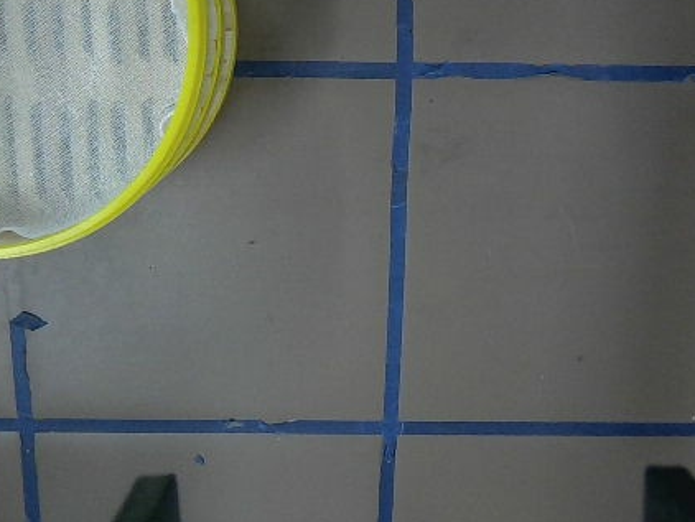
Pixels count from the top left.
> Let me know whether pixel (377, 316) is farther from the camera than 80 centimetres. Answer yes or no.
No
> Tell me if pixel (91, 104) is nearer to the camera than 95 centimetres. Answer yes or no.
Yes
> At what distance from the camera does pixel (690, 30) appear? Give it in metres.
Around 0.457 metres.
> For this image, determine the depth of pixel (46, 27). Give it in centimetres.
Pixel (46, 27) sits about 37.0 centimetres away.
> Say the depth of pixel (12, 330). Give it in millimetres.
That's 505 millimetres.
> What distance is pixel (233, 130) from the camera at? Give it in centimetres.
47.0 centimetres or so.
